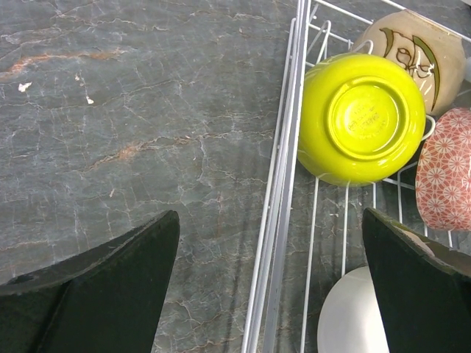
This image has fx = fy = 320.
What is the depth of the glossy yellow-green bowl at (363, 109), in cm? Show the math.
Real span: about 9.6 cm
Edges: (357, 185), (368, 55)
Span in pixels = sqrt((368 - 357)^2 + (185 - 55)^2) = 130 px
Distance = focal length * real span / span in pixels = 320 * 9.6 / 130 = 23.6 cm
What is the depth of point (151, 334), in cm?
11.6
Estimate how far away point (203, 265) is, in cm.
24.7
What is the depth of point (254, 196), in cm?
28.4
